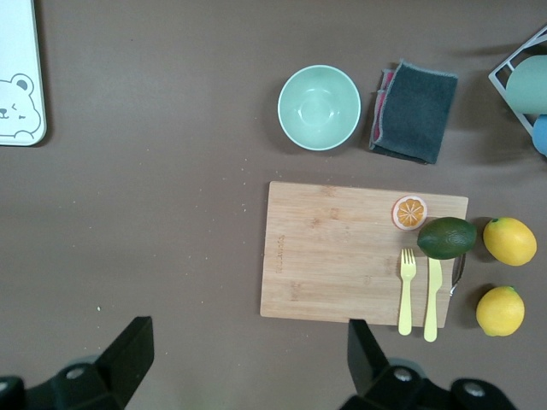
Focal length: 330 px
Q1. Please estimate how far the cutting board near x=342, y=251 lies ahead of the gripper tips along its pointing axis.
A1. 0.388 metres

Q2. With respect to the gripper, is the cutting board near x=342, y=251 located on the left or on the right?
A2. right

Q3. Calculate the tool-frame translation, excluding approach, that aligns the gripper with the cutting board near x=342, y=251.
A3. right by 0.127 metres and down by 0.062 metres

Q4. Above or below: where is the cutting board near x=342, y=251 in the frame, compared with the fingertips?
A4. above

